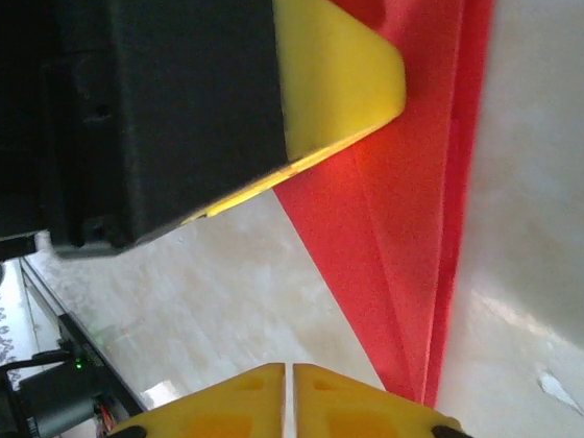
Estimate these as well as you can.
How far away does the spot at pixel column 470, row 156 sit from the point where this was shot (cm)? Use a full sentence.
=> The depth of the spot at pixel column 470, row 156 is 10.4 cm.
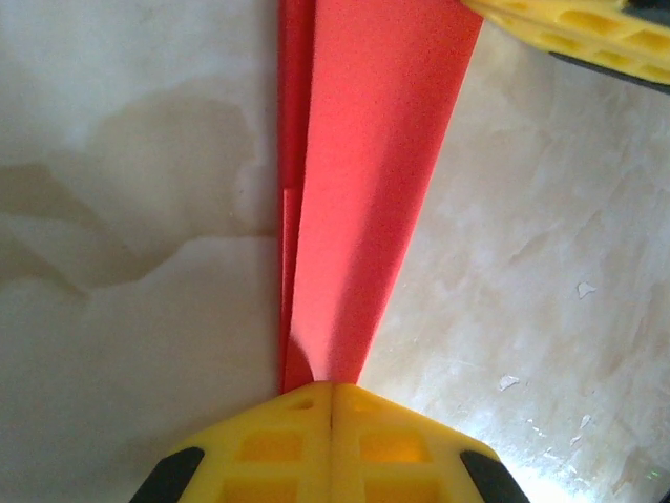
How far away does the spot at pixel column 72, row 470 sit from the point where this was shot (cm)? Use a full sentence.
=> The depth of the spot at pixel column 72, row 470 is 6.6 cm.
